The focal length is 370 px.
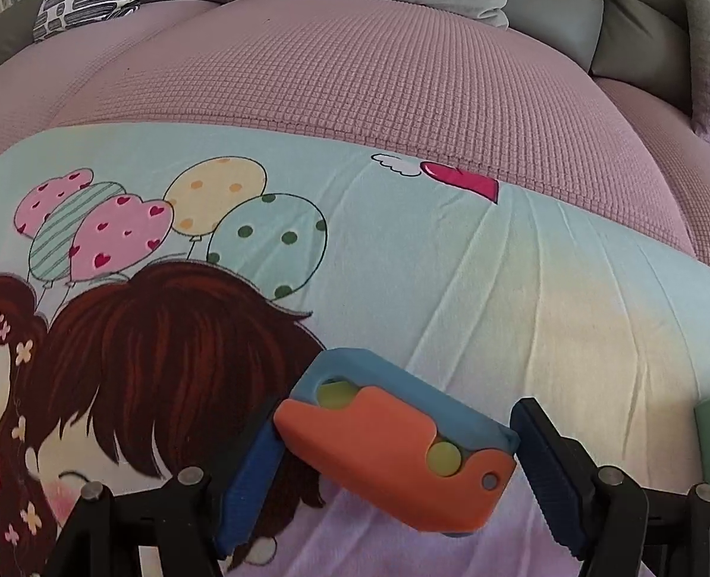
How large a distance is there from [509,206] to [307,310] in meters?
0.139

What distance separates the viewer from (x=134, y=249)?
159 millimetres

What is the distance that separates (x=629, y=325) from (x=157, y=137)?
32.9cm

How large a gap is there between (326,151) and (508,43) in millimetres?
405

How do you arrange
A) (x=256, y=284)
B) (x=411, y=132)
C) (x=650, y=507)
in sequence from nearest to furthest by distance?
1. (x=650, y=507)
2. (x=256, y=284)
3. (x=411, y=132)

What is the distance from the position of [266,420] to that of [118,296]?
10.0cm

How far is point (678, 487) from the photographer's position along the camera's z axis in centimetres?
11.3

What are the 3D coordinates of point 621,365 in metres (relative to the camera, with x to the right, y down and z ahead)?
(0.137, 0.039, 0.150)

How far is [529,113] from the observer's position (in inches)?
11.22

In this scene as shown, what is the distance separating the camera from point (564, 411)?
136 millimetres

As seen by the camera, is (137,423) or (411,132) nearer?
(137,423)

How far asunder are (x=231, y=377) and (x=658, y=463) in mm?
208

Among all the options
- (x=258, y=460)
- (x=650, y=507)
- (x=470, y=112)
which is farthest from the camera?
(x=470, y=112)

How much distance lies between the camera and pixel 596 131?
30.1 centimetres

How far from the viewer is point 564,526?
0.203 ft

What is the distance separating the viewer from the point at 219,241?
0.168 m

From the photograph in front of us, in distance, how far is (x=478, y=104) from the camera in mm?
278

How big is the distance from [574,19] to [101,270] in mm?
852

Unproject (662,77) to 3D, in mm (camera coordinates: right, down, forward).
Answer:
(632, -475, 471)

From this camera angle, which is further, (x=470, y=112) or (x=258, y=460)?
(x=470, y=112)

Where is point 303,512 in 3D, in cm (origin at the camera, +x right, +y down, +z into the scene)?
(-2.0, 7.7, 10.9)

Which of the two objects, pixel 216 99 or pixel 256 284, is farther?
pixel 216 99

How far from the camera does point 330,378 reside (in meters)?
0.106
